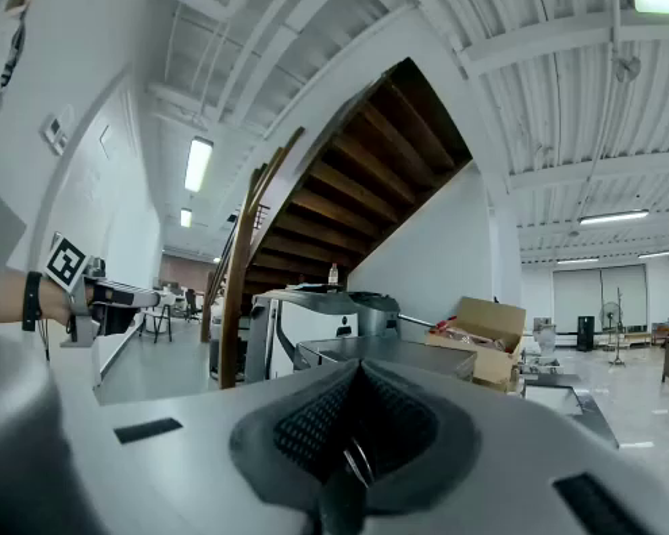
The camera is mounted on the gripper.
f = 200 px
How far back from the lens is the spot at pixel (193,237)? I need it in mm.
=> ~4353 mm
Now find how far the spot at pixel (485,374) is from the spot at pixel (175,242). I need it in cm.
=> ~604.4 cm
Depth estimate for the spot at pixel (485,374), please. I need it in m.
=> ~0.703 m
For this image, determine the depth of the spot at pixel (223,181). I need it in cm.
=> ~261.1 cm
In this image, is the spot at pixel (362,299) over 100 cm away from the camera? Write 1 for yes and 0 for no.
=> 1
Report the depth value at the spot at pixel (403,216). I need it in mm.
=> ~2033 mm
